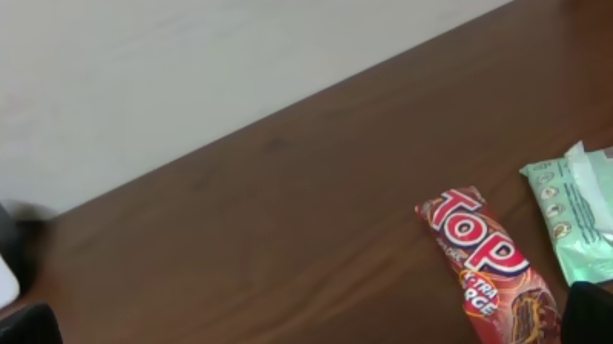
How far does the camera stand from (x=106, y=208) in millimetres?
570

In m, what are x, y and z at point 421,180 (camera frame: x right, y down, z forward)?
(0.095, 0.007, 0.415)

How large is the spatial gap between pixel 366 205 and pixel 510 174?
0.114 meters

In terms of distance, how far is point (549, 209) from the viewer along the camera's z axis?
28.0 centimetres

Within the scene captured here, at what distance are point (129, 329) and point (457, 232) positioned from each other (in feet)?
0.842

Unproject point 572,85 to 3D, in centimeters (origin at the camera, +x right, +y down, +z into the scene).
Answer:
(24.3, -8.0, 45.5)

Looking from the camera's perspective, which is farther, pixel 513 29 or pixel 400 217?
pixel 513 29

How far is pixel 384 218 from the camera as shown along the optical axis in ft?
1.280

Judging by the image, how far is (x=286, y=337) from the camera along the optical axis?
1.072 ft

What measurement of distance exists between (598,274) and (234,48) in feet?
1.475

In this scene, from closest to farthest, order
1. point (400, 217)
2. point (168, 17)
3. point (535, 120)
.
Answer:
1. point (400, 217)
2. point (535, 120)
3. point (168, 17)

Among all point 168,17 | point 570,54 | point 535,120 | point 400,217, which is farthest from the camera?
point 168,17

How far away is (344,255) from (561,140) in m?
0.196

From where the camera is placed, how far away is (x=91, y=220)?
0.558 m

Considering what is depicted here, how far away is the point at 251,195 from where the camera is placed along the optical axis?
48.6 centimetres

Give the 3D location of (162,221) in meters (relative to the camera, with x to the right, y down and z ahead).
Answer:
(-0.146, 0.050, 0.505)

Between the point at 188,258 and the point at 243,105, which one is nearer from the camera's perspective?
the point at 188,258

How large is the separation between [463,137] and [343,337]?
22.3 centimetres

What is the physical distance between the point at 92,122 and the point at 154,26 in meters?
0.132

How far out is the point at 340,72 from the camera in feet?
2.077

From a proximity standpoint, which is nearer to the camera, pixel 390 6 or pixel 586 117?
pixel 586 117

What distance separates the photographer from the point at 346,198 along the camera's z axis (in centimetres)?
43.0

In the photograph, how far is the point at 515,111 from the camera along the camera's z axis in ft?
1.485
